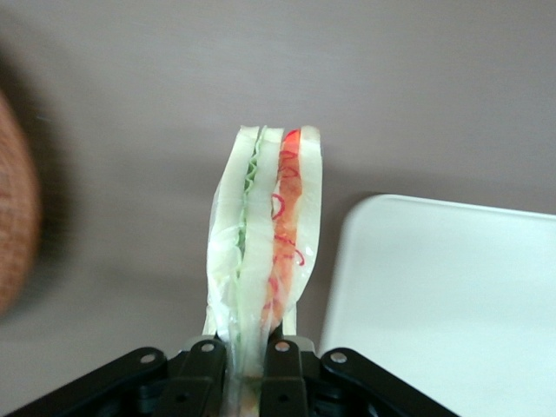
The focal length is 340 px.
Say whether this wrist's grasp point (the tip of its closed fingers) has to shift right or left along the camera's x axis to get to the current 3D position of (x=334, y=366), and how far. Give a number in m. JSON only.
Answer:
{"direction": "right", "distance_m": 0.029}

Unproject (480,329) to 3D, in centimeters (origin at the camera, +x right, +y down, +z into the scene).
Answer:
(19.1, 11.1, 31.8)

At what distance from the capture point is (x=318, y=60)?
0.853 feet

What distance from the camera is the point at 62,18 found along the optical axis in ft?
0.829

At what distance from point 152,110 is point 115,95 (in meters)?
0.031

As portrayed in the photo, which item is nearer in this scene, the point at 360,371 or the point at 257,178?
the point at 360,371

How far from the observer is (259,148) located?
168 mm

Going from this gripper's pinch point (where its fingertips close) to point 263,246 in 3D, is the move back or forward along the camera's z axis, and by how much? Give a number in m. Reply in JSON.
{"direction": "back", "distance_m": 0.028}

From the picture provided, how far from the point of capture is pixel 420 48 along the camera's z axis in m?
0.257

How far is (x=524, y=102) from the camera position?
10.51 inches

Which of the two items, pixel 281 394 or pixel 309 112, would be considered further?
pixel 309 112

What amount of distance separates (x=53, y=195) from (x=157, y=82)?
0.133 meters

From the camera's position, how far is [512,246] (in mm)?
297

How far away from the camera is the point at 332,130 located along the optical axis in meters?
0.273

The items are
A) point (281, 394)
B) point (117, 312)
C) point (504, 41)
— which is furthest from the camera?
point (117, 312)

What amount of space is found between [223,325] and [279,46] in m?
0.216

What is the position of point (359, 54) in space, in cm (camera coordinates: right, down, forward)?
(6.1, -12.2, 25.9)

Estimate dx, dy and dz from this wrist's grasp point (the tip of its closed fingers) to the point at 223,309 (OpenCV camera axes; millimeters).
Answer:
(-9, -16, -38)

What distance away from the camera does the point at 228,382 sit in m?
0.121

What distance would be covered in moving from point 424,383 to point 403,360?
3.6 cm

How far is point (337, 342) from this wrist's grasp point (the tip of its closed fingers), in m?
0.187

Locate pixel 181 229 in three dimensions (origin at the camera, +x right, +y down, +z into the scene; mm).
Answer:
(-87, 15, 295)

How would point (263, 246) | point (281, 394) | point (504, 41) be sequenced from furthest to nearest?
1. point (504, 41)
2. point (263, 246)
3. point (281, 394)

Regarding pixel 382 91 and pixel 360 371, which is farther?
pixel 382 91

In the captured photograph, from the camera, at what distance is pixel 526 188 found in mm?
284

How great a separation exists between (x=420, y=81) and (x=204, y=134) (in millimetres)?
176

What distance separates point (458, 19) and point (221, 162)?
8.33 inches
